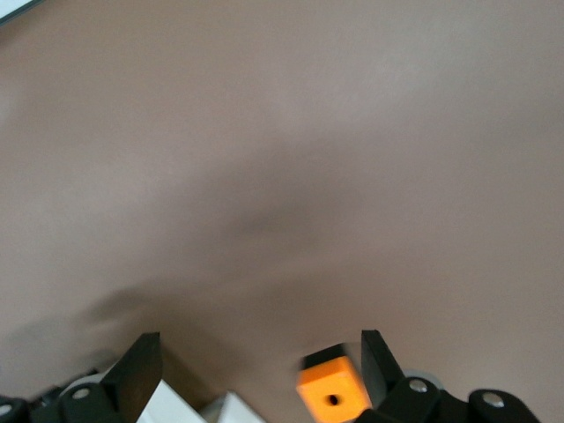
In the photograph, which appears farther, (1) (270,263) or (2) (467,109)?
(1) (270,263)

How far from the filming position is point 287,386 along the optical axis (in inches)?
22.02

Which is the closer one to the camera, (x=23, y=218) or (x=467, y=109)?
(x=467, y=109)

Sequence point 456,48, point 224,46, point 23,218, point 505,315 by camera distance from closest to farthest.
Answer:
point 456,48
point 224,46
point 505,315
point 23,218

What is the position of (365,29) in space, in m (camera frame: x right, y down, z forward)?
(0.096, -0.216, 0.399)

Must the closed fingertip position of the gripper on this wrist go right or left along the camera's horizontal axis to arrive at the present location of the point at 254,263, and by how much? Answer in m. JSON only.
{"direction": "left", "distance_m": 0.033}

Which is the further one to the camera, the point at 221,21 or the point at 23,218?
the point at 23,218

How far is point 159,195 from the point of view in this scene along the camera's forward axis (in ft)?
1.620

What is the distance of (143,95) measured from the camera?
0.456 metres

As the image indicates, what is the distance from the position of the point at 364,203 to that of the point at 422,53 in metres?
0.193

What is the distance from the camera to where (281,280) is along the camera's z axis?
50.7 cm

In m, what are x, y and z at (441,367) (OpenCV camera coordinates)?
(0.239, 0.235, 0.512)

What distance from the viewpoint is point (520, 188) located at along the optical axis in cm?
42.5

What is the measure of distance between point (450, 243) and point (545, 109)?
0.192 meters

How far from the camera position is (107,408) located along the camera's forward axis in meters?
0.095

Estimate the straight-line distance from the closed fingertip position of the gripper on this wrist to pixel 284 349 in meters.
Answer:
0.407

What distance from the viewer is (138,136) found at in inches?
18.63

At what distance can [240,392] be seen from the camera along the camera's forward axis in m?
0.575

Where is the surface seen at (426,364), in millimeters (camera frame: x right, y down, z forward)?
(216, 230, 514)

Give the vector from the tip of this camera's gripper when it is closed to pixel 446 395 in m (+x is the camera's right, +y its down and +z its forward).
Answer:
(0.061, -0.003, -0.059)

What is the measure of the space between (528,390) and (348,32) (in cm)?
56.8

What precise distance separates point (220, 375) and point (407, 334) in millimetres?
312

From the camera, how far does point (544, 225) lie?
1.425 ft

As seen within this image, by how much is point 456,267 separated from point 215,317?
366 millimetres

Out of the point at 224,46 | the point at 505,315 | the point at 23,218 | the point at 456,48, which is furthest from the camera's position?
the point at 23,218

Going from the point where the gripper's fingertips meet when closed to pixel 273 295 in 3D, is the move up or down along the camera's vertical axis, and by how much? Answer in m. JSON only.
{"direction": "down", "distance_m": 0.065}

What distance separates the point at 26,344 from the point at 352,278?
0.589 metres
